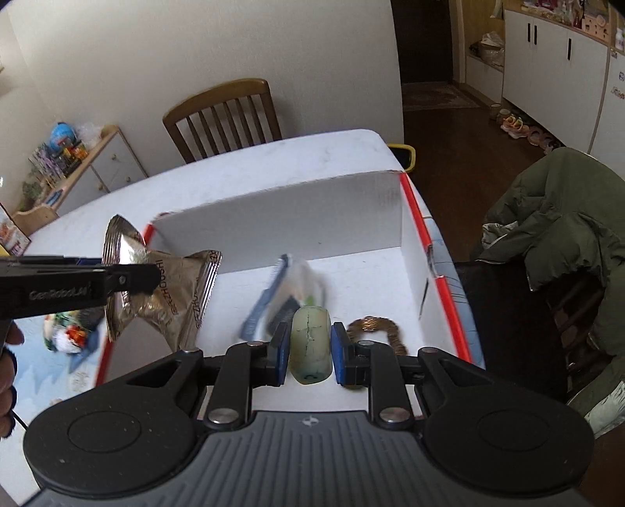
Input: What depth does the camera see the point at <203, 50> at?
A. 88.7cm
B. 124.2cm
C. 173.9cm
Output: A
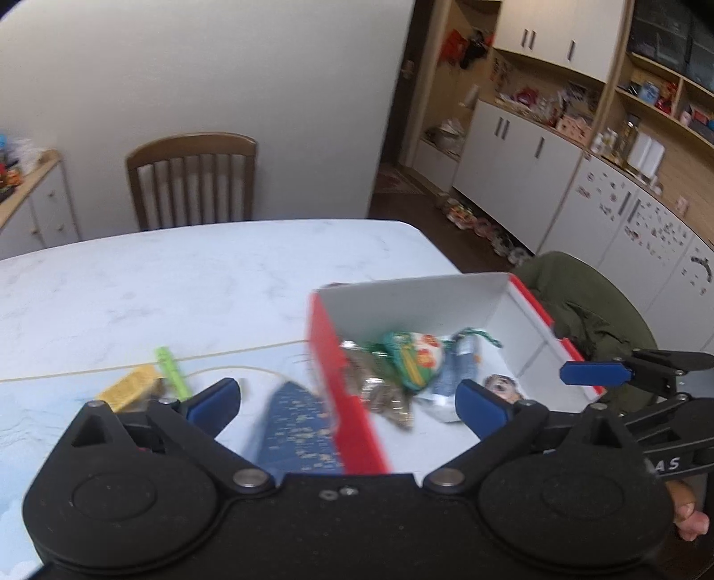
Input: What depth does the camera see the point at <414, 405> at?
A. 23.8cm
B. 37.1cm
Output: B
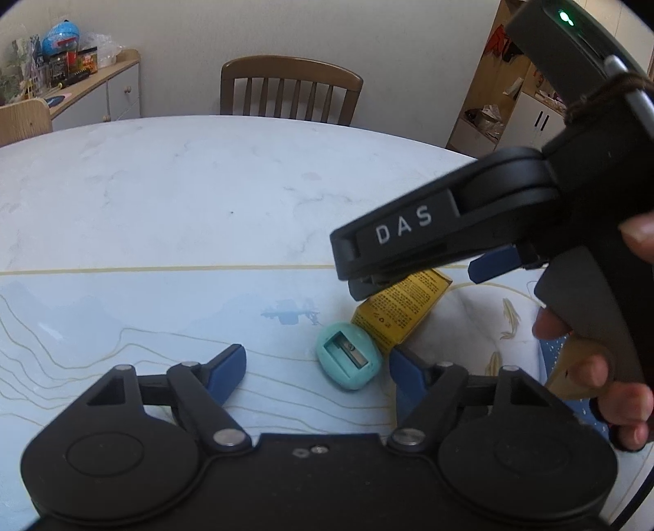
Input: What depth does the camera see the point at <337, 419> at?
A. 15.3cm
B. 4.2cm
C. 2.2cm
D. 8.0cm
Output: A
